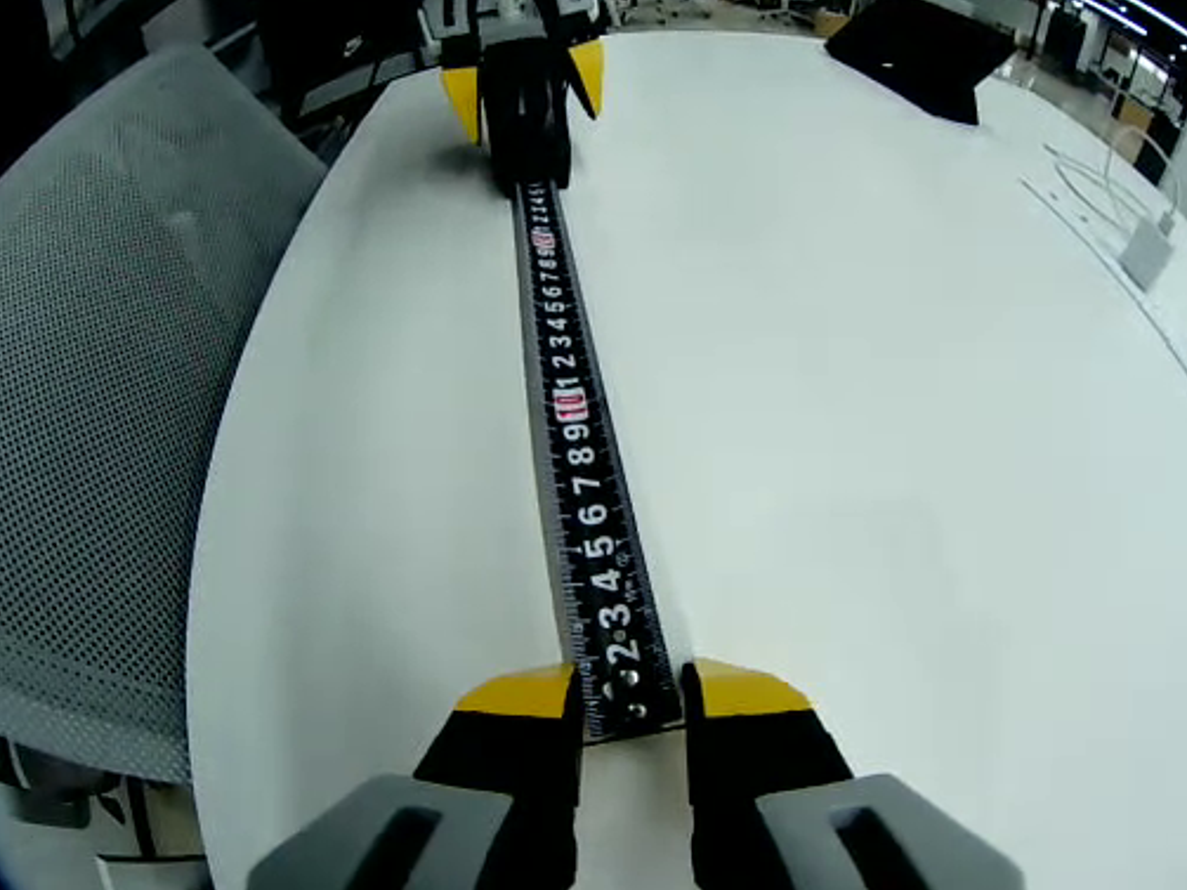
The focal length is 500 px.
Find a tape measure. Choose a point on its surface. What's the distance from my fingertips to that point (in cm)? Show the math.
Where the fingertips would meet: pixel (633, 659), depth ≈ 12.5 cm
Tape measure: pixel (595, 565), depth ≈ 13.7 cm
Ahead = object depth − fingertip depth = 13.7 − 12.5 = 1.2 cm
Right of the fingertips ≈ -1.0 cm
Down from the fingertips ≈ -2.4 cm
Distance = √(ahead² + right² + down²) = √(1.2² + (-1.0)² + (-2.4)²) = 2.9 cm
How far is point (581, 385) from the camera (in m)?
0.17
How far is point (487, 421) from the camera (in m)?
0.18
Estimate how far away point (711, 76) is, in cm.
38.3
